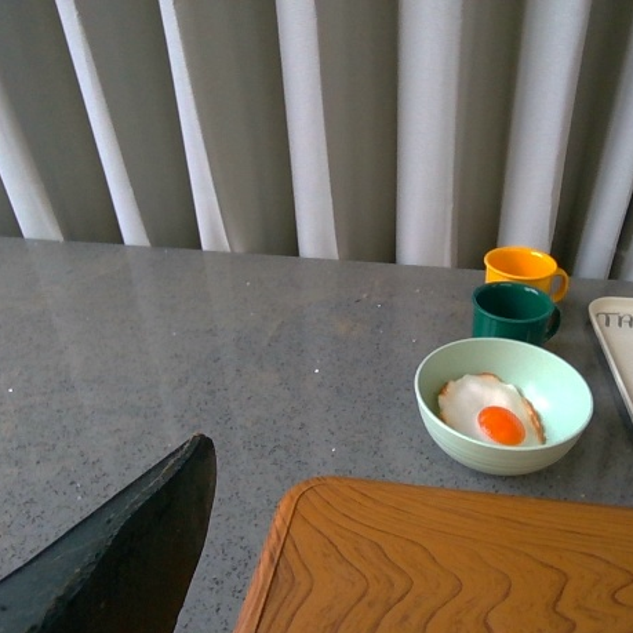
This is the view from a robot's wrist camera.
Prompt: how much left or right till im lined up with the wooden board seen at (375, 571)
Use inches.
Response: 0.5in to the left, roughly.

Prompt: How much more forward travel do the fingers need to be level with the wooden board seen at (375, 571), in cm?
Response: 13.2cm or so.

